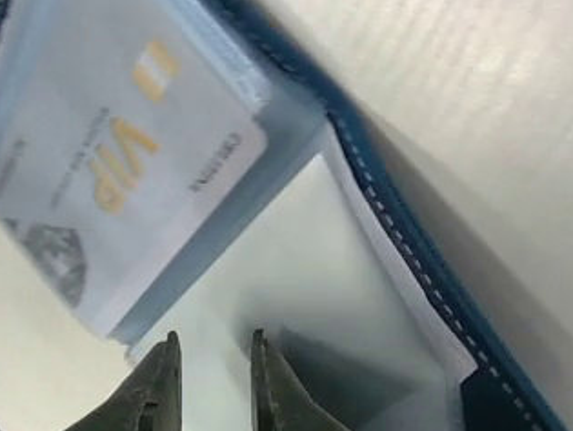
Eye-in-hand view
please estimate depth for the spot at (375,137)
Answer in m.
I'd say 0.131 m.

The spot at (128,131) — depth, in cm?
That's 14.8 cm.

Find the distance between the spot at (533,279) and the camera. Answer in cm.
Roughly 12.3 cm from the viewpoint.

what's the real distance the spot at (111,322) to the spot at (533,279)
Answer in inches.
Approximately 4.0 in.

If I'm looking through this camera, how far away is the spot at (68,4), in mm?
Looks like 146 mm.

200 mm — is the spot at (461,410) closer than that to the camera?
yes

